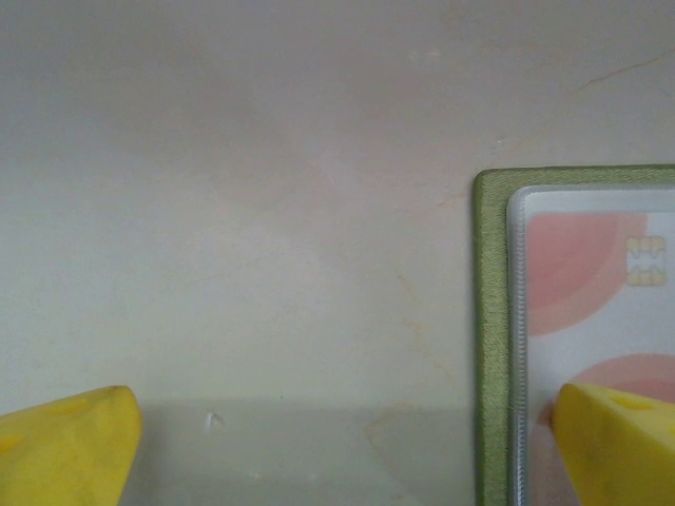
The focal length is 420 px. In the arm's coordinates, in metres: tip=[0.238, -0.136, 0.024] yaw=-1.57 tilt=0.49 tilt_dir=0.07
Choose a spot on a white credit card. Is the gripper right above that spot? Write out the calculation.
White credit card: pixel (592, 284)
Where the gripper would land: (346, 392)
Error right in the image: about 0.060 m
Error up in the image: about 0.027 m
Image right, in the arm's axes = (cos(yaw), sin(yaw)) = (cos(-1.57), sin(-1.57)) = (0.001, -1.000)
Image up, in the arm's axes = (-sin(yaw), cos(yaw)) = (1.000, 0.001)
Move = error right * image right + error up * image up = 0.060 * (0.001, -1.000) + 0.027 * (1.000, 0.001) = (0.027, -0.060) m
Target = tip + move = (0.238, -0.136) + (0.027, -0.060) = (0.265, -0.196) m
Distance to move = sqrt(0.027^2 + (-0.060)^2) = 0.066 m
Lined up (within 0.02 m)? 0.066 >= 0.02, so no
